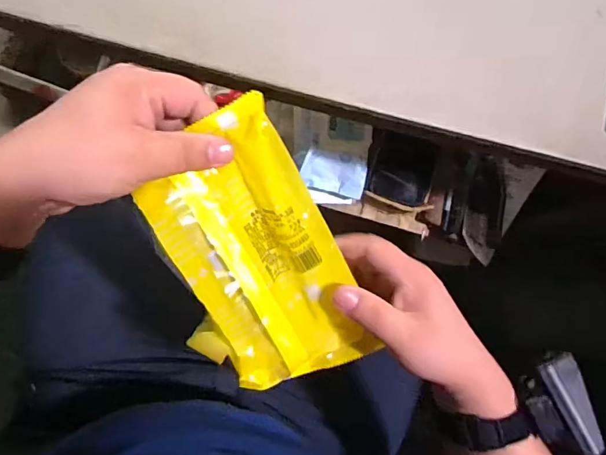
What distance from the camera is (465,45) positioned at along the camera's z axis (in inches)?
17.61

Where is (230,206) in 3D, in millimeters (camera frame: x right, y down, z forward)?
(-51, -13, 295)

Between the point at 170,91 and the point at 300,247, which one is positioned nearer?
the point at 170,91

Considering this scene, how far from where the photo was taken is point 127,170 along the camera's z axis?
0.247 m

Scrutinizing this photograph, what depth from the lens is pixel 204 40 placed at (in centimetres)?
46.6

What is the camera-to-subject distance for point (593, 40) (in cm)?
43.0

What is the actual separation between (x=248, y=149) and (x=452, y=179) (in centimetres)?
40.4

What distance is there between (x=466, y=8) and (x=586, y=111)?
0.144 meters

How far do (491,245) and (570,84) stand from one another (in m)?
0.251

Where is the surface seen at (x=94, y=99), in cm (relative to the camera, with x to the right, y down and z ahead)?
(-12.0, -7.2, 24.1)

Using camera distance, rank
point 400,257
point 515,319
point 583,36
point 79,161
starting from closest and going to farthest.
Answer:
point 79,161
point 400,257
point 583,36
point 515,319

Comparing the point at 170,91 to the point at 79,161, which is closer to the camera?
the point at 79,161

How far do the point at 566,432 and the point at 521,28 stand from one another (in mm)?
343

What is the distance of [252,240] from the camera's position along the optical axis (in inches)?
12.03

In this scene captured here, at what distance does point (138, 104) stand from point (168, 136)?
0.079ft

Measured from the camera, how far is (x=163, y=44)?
1.488 ft

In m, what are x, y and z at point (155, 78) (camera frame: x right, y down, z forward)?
(-0.090, -0.088, 0.256)

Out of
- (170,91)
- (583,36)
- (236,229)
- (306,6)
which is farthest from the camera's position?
(306,6)

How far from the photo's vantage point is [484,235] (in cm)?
62.6

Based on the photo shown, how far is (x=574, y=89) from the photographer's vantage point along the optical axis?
1.382 ft

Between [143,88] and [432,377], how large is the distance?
0.908 ft

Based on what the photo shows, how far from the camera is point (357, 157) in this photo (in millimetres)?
541

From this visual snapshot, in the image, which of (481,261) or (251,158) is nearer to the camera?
(251,158)
